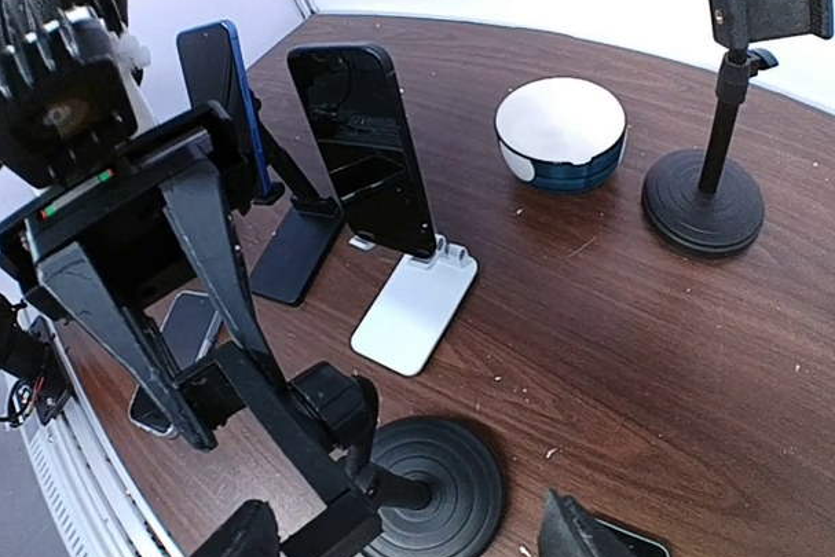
Q: Which sideways direction is toward the small stand at <286, 270> for the gripper, left or right? Format: JSON
A: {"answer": "left"}
Q: From the small stand at <286, 270> to the phone stand at <399, 333>: what is the 3D move in camera-relative left/right, up/down and forward/back? (in metres) No need to be exact. Use signs: + is right and up and forward. Format: JSON
A: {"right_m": 0.11, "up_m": -0.05, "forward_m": -0.07}
